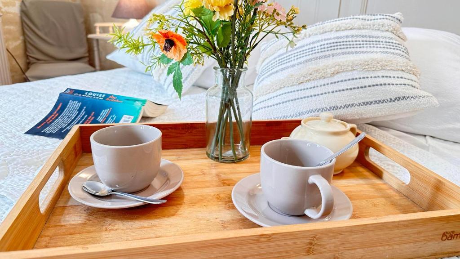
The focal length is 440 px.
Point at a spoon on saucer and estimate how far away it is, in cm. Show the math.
Location: (108, 191)
Opposite edges: (83, 185), (165, 202)
Size in pixels = sqrt((165 - 83)^2 + (202 - 185)^2) = 84 px
True size ≈ 11.0 cm
Depth = focal length * true size / size in pixels = 440 * 11.0 / 84 = 57.6 cm
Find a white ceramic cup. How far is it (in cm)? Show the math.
Location: (297, 177)
Opposite edges: (271, 141), (323, 215)
Size in pixels = sqrt((323 - 271)^2 + (215 - 141)^2) = 90 px
True size ≈ 10.7 cm
Depth = focal length * true size / size in pixels = 440 * 10.7 / 90 = 52.3 cm
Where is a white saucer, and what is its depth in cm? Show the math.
Location: (268, 216)
Opposite edges: (231, 198), (351, 214)
Size in pixels = sqrt((351 - 231)^2 + (214 - 198)^2) = 121 px
True size ≈ 15.3 cm
Depth = focal length * true size / size in pixels = 440 * 15.3 / 121 = 55.6 cm
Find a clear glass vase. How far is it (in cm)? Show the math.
Location: (228, 116)
Opposite edges: (227, 162), (230, 69)
Size in pixels = sqrt((230 - 227)^2 + (162 - 69)^2) = 93 px
True size ≈ 14.9 cm
Depth = focal length * true size / size in pixels = 440 * 14.9 / 93 = 70.5 cm
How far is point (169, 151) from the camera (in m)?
0.77
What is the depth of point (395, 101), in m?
0.87
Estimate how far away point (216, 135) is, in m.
0.72
